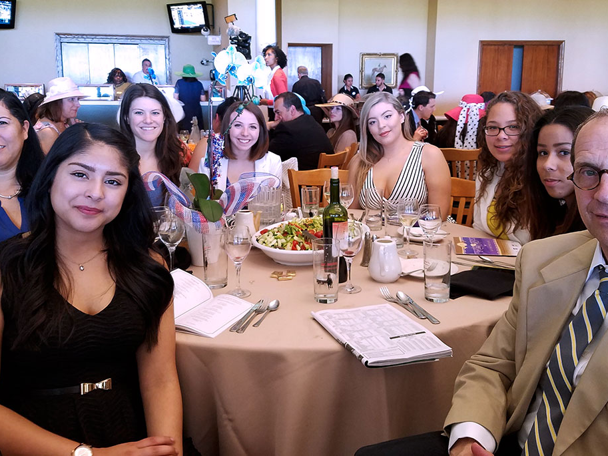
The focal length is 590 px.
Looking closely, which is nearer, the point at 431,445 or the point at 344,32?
the point at 431,445

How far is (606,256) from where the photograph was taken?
4.28 ft

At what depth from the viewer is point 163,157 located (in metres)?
3.56

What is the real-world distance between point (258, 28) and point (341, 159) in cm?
433

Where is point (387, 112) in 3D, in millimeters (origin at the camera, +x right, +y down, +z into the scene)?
(506, -700, 3596)

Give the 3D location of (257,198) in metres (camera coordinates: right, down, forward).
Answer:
(-0.23, -0.15, 2.96)

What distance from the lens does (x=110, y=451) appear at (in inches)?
55.5

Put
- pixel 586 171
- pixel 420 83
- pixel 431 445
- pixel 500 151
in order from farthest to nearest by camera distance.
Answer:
1. pixel 420 83
2. pixel 500 151
3. pixel 431 445
4. pixel 586 171

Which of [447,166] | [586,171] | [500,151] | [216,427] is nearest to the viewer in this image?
[586,171]

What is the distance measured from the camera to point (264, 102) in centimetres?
354

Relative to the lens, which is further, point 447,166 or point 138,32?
point 138,32

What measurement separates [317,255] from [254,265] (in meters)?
0.51

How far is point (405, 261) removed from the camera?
2260 millimetres

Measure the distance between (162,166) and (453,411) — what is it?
8.41 feet

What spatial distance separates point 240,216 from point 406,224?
0.72 metres

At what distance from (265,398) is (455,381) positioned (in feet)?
1.76

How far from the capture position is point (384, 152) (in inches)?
148

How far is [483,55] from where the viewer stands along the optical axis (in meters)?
13.2

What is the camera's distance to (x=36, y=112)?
556 centimetres

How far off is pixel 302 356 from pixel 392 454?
0.34 meters

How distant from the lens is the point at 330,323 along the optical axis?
1.72 meters

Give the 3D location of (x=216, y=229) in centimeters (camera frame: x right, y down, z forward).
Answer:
(-31, 0, 212)

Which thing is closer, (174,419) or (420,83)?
(174,419)
